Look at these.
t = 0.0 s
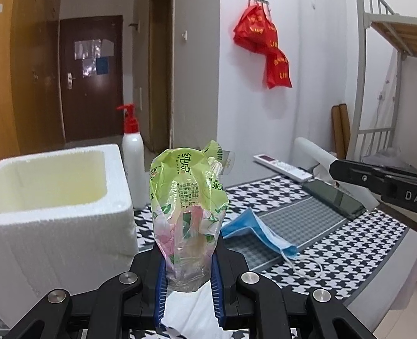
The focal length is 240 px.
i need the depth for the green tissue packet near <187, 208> 105 mm, roughly.
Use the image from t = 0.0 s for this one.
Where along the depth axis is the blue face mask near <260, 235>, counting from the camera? 346 mm or so.
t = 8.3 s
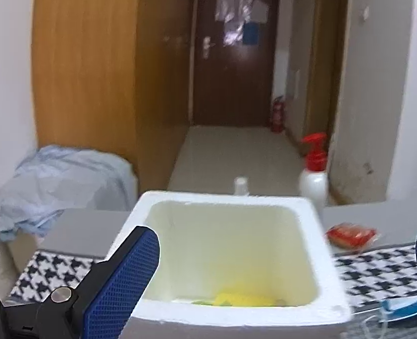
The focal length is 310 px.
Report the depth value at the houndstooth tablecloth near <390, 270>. 410 mm or so.
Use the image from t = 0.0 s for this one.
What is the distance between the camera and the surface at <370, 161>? It's 1386 mm away.
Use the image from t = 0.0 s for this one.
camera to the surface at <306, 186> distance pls Estimated at 549 mm.
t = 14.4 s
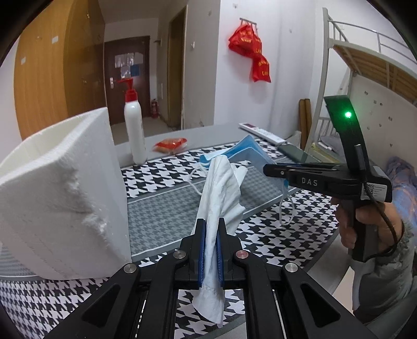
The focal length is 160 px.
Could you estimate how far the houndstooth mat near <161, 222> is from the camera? Around 231 mm.
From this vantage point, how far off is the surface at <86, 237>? Roughly 101 mm from the viewpoint.
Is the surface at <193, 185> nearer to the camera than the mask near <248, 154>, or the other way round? Should be the mask near <248, 154>.
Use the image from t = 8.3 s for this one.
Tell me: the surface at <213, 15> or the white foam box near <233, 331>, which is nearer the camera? Pretty sure it's the white foam box near <233, 331>.
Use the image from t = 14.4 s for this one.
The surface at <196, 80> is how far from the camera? That's 1482 mm.
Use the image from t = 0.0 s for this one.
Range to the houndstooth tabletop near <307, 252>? Approximately 347 mm.
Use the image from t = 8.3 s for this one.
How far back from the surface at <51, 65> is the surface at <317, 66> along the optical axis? I'd say 1261 mm.
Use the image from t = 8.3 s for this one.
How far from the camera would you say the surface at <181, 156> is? Close to 3049 mm.
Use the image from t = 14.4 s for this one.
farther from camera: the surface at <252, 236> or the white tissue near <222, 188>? The surface at <252, 236> lies farther out.
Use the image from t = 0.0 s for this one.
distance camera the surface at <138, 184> Depth: 430 mm.
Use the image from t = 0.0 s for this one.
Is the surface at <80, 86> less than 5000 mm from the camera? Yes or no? yes
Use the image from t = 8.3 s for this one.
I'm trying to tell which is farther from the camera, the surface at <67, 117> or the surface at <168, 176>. I think the surface at <168, 176>.
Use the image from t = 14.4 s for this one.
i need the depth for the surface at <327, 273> It's 154 mm away.
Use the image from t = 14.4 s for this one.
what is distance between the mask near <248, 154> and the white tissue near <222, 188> About 128 mm, straight-line.
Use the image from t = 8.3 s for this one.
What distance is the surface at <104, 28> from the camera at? Somewhere near 1289 mm.
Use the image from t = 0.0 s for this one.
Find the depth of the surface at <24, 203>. It's roughly 256 mm from the lens.
